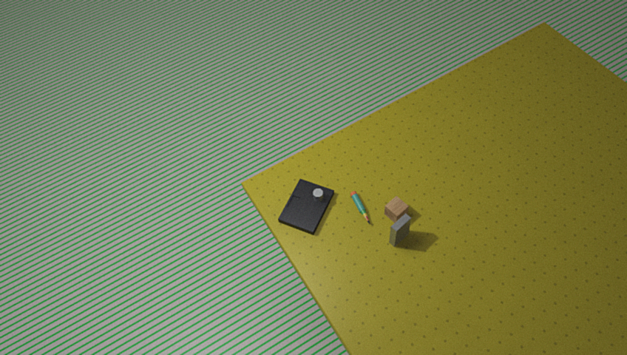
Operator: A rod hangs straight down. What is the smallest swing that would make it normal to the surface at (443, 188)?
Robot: 0 deg
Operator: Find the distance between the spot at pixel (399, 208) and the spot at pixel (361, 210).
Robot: 86 millimeters
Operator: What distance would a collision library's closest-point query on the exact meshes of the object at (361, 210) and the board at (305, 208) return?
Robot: 37 millimeters
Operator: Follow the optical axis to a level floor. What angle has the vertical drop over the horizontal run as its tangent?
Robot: 57 deg
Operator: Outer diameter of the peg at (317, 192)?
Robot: 22 millimeters
